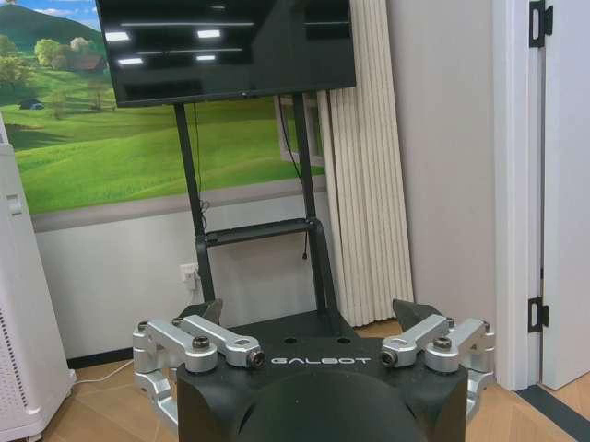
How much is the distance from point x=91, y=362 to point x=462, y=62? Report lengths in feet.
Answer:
about 6.7 feet
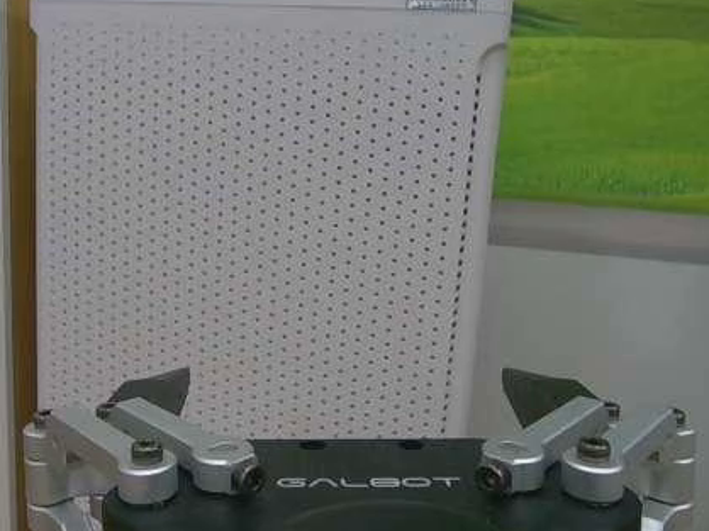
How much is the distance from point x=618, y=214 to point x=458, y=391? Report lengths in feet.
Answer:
about 1.9 feet
